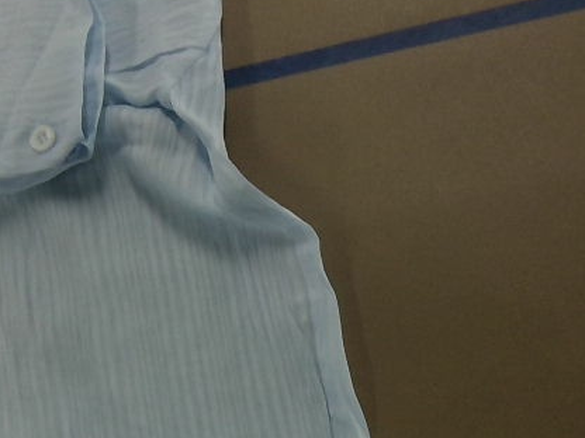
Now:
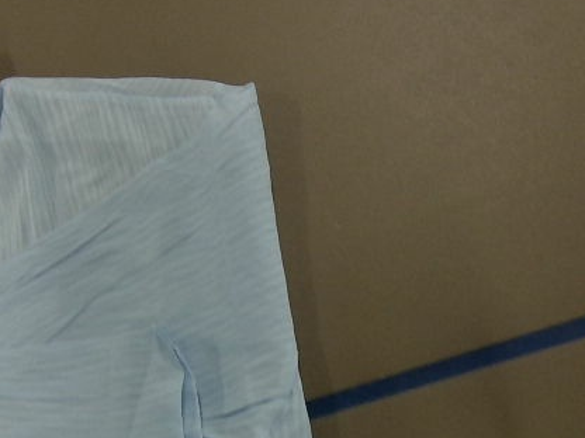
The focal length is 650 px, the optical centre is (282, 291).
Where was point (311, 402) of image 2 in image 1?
[229, 71]
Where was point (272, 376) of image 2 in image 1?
[189, 28]
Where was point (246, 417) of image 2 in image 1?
[156, 66]
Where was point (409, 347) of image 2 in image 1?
[342, 21]
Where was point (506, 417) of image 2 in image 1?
[432, 97]
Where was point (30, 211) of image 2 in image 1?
out of view
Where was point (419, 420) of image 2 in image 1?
[341, 95]
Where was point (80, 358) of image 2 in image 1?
out of view
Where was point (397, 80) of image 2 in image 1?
out of view
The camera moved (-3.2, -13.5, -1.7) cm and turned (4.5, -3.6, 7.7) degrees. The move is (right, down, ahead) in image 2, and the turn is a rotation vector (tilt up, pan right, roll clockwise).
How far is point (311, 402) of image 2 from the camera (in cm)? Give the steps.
Same point in image 1: (229, 71)
Lens distortion: small
Without the rotation = (229, 71) rotated by (-4.5, 3.6, -7.7) degrees = (246, 133)
Shift in y = 133 − 402 = -269 px
Pixels from centre = 133 − 291 = -158 px
Depth = (focal length × move down − pixels from centre × move ahead) / shift = (650 × (-13.5) − (-158) × (-1.7)) / (-269) = (-8775 − 268.6) / (-269) = -9043.6 / (-269) = 33.6 cm
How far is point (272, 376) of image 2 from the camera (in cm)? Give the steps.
Same point in image 1: (189, 28)
Lens distortion: small
Without the rotation = (189, 28) rotated by (-4.5, 3.6, -7.7) degrees = (202, 99)
Shift in y = 99 − 376 = -277 px
Pixels from centre = 99 − 291 = -192 px
Depth = (focal length × move down − pixels from centre × move ahead) / shift = (650 × (-13.5) − (-192) × (-1.7)) / (-277) = (-8775 − 326.4) / (-277) = -9101.4 / (-277) = 32.9 cm
